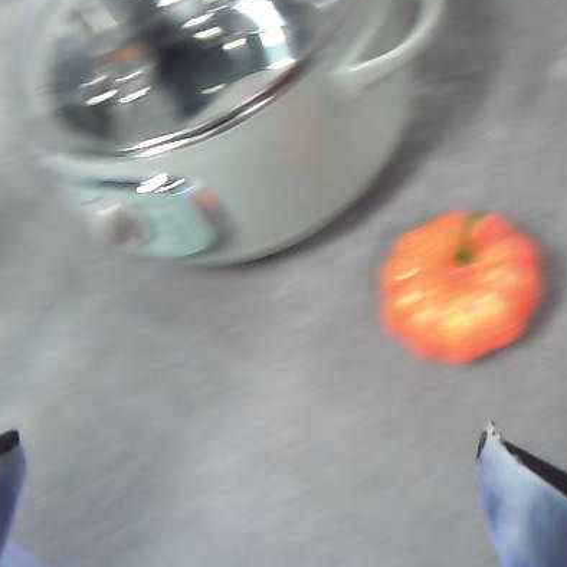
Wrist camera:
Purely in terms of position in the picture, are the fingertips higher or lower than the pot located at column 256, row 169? lower
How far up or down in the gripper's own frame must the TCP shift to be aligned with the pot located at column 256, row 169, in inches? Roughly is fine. up by 1 in
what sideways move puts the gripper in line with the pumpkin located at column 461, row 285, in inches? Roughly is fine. right by 4 in
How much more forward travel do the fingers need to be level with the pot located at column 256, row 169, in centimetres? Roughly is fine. 25 cm
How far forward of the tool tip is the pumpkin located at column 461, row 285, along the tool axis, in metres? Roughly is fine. 0.21 m
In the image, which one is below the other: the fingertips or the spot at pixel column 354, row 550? the spot at pixel column 354, row 550
